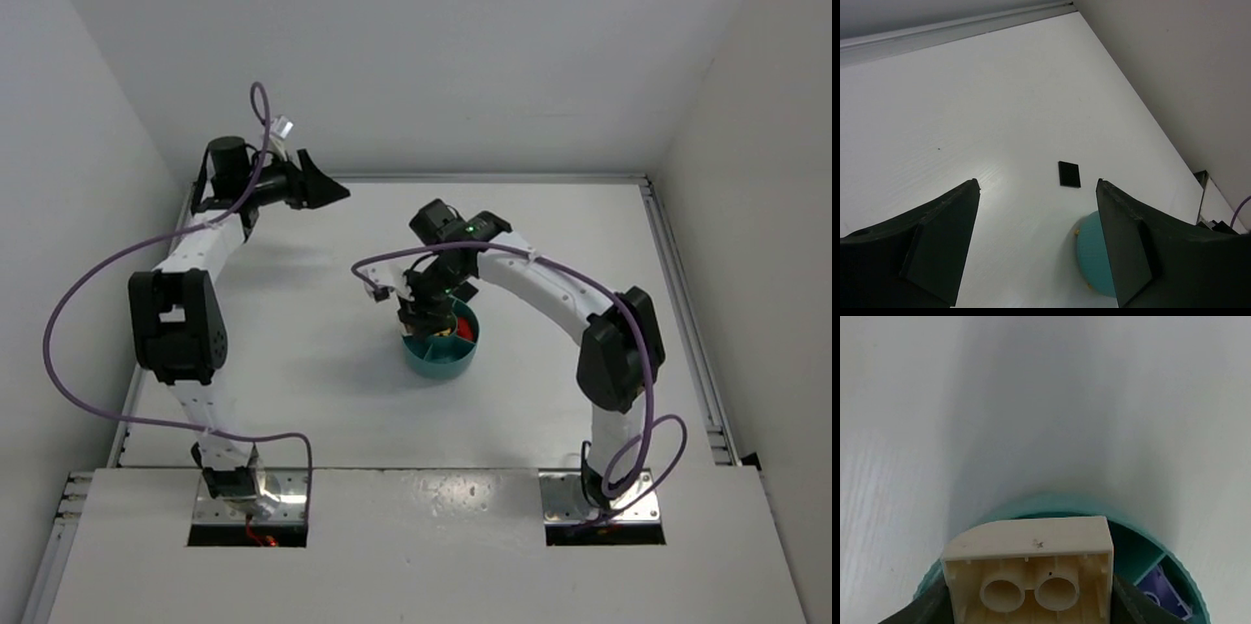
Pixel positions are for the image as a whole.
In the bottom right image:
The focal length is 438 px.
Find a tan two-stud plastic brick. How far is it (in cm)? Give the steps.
Position in the image: (1031, 578)
Edge pixels: (947, 581), (1113, 576)
Span in the image = √((1113 - 947)² + (581 - 576)²) = 166 px
Actual span ≈ 4.6 cm
Depth = focal length × actual span / span in the image = 438 × 4.6 / 166 = 12.1 cm
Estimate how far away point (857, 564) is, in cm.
29.5
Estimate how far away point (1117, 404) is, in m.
0.273
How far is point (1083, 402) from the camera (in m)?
0.273
